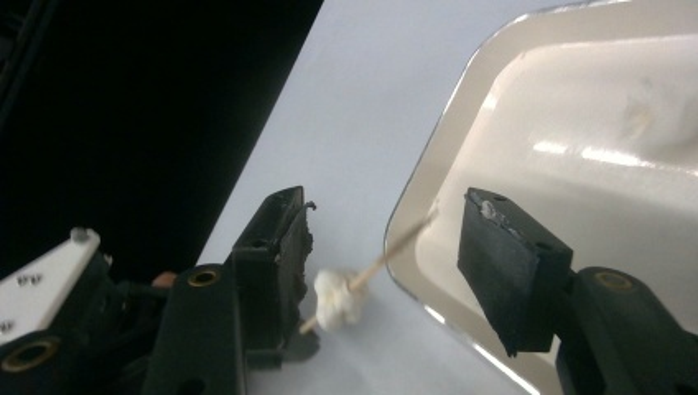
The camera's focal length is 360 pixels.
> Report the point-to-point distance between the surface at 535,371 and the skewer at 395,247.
roughly 3.4 inches
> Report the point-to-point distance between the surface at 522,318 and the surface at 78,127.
roughly 41.6 inches
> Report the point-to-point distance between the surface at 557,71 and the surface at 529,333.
roughly 5.8 inches
